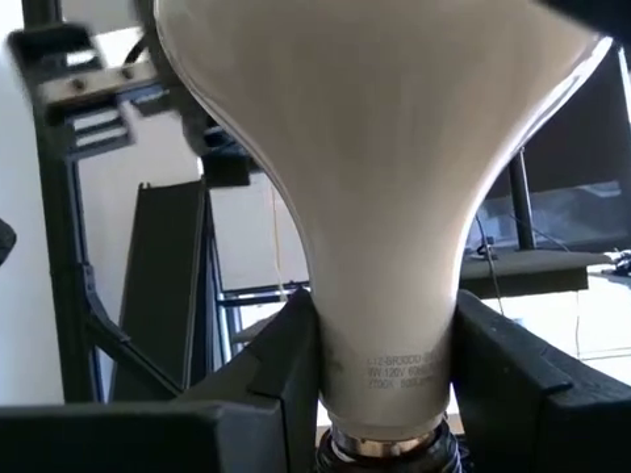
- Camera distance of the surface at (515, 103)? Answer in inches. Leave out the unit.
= 2.7
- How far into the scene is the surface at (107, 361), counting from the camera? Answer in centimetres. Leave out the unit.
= 55.8
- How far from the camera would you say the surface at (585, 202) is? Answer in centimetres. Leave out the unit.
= 285.3
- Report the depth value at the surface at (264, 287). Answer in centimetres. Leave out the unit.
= 287.1
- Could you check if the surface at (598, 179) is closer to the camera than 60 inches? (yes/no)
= No
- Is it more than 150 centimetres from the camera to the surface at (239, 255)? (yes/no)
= Yes
